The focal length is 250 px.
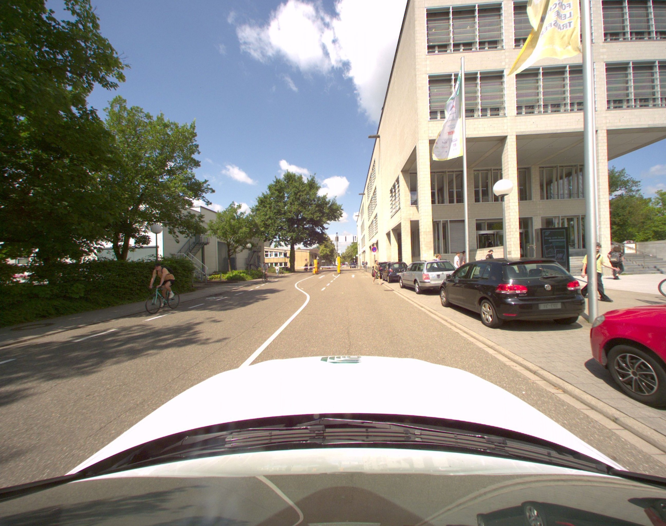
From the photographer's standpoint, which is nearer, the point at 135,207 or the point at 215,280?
the point at 135,207

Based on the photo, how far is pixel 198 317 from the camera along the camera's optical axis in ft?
25.2

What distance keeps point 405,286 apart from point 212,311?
10.1 m

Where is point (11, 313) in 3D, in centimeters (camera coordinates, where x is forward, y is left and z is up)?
(733, 960, -151)

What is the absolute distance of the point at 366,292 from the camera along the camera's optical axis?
41.4 ft

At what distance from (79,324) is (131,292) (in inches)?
187

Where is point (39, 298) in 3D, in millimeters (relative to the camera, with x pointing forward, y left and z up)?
(8119, 9702, -1197)

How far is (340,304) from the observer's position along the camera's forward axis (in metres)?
8.98

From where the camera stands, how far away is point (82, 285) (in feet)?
30.3

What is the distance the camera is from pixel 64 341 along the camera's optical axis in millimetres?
5614

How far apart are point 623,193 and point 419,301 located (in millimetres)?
62564

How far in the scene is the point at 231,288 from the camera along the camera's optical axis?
17.1 metres

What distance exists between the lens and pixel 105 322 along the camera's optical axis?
751 cm

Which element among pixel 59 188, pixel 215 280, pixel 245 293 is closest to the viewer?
pixel 59 188

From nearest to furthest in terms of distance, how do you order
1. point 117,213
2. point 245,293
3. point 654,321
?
point 654,321, point 117,213, point 245,293

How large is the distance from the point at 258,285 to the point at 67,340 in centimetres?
1415

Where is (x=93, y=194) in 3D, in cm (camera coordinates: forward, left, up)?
(849, 831, 227)

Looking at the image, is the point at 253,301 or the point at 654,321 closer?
the point at 654,321

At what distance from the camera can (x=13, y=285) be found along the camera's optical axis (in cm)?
754

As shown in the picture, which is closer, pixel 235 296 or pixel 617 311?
pixel 617 311

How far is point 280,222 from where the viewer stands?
44.3 m

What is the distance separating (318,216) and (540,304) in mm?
36218

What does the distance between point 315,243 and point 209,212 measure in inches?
888
